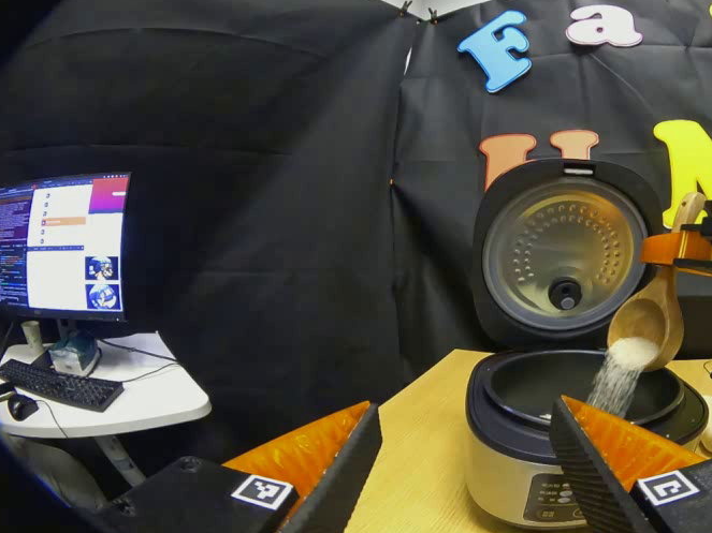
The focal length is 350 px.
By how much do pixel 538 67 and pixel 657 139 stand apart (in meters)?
0.427

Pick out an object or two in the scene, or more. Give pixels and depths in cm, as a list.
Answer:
- rice cooker (513, 433): 20.5 cm
- lid (564, 254): 32.8 cm

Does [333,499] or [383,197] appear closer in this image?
[333,499]

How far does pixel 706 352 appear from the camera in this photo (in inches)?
17.20

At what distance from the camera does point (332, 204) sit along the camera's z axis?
37.19 inches

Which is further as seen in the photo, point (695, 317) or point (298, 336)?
point (298, 336)

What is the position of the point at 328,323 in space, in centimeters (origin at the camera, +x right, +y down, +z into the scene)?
(-8.4, 18.0, 95.7)

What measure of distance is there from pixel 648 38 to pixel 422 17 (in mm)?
844

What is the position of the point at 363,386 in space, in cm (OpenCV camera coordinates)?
(0.3, 41.8, 100.2)

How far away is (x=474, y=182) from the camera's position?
842mm

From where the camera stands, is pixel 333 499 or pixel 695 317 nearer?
pixel 333 499

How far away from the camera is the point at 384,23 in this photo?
0.921 metres

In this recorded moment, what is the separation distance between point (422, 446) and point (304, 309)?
0.593 metres

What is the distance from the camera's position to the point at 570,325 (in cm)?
33.9

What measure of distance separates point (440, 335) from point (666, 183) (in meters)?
0.759

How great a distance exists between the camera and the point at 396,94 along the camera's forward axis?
99.5 cm

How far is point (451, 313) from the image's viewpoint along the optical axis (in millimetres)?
920

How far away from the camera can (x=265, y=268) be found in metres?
0.893
